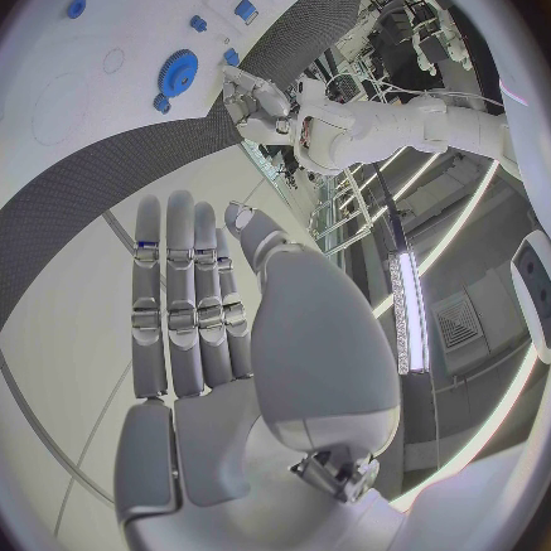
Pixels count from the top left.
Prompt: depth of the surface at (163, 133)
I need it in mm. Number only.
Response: 213

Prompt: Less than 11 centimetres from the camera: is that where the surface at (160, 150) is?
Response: No.

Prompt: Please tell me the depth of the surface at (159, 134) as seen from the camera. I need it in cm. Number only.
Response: 20.7

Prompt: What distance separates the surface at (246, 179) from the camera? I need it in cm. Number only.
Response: 127.5

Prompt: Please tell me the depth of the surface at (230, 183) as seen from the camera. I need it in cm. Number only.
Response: 120.6

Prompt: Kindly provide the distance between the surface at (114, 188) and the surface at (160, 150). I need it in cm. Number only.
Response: 10.5

